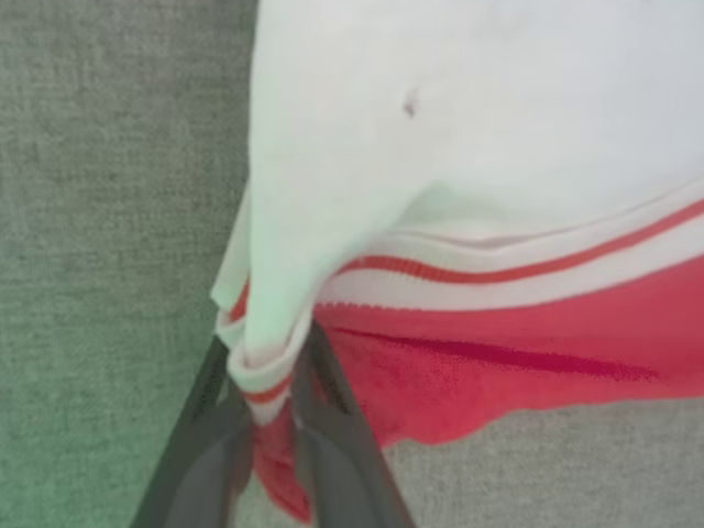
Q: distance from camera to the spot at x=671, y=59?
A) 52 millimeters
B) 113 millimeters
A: B
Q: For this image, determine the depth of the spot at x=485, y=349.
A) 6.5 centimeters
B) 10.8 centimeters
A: B
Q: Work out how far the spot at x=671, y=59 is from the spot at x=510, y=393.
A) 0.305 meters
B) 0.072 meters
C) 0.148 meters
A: B
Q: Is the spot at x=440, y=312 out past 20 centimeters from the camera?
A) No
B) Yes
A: A
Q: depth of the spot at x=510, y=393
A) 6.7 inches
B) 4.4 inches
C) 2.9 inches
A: B
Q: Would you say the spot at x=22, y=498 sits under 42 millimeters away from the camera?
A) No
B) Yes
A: A
